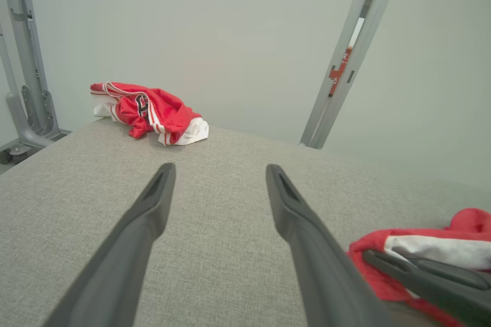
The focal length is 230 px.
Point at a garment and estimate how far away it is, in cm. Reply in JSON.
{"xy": [144, 107], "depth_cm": 39.7}
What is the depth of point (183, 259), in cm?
21.4
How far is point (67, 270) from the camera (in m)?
0.19
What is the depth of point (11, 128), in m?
0.77
